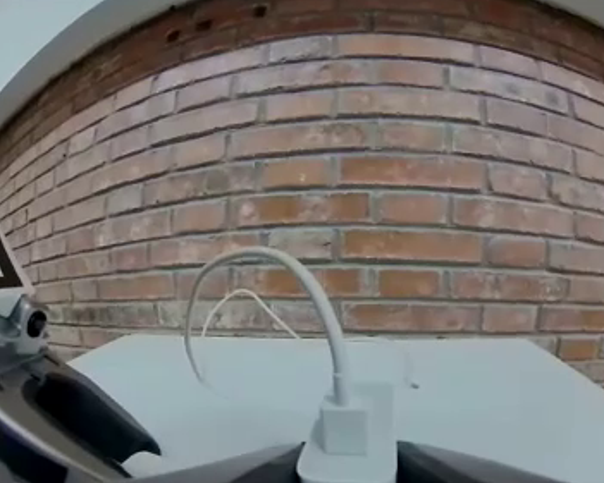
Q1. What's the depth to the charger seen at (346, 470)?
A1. approximately 6.7 cm

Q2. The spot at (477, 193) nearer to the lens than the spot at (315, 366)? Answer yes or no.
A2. no

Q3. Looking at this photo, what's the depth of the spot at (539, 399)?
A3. approximately 16.7 cm

